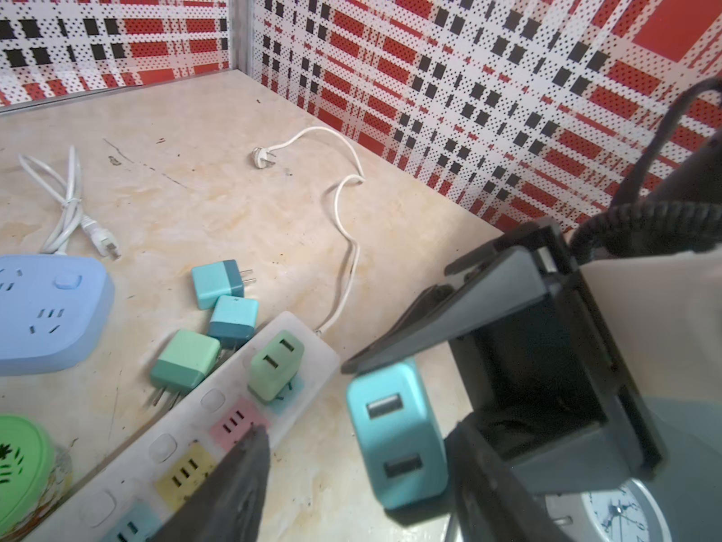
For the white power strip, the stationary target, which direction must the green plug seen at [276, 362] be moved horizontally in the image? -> left
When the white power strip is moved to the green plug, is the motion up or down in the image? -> up
